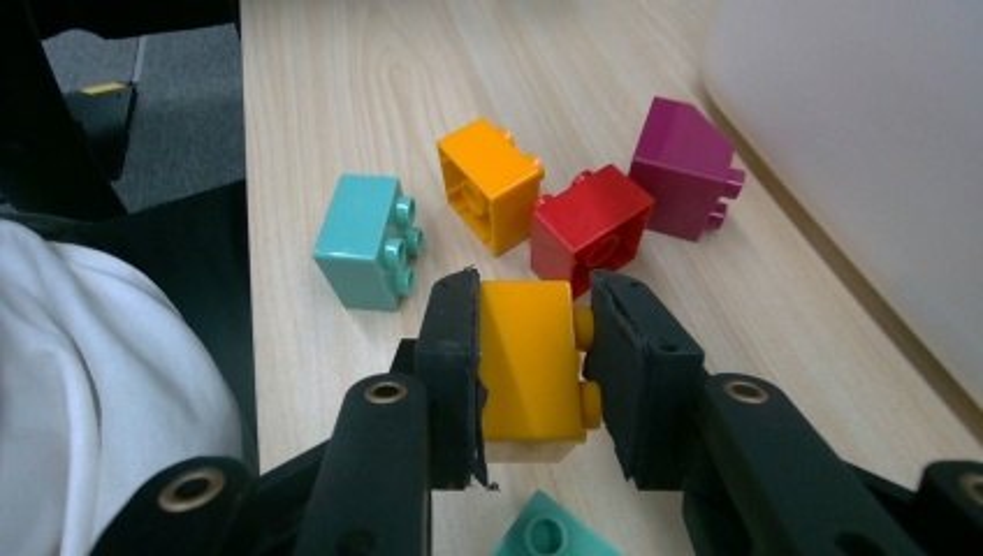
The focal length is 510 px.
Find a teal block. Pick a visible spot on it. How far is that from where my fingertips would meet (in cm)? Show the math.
Where the fingertips would meet: pixel (530, 307), depth: about 11.2 cm
Teal block: pixel (369, 237), depth: about 14.5 cm
Ahead = object depth - fingertip depth = 14.5 - 11.2 = 3.3 cm
Right of the fingertips: about -4.3 cm
Down from the fingertips: about -1.8 cm
Total distance = sqrt(ahead^2 + right^2 + down^2) = sqrt(3.3^2 + (-4.3)^2 + (-1.8)^2) = 5.7 cm
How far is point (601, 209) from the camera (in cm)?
14.6
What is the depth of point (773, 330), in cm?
15.7
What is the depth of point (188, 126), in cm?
115.4
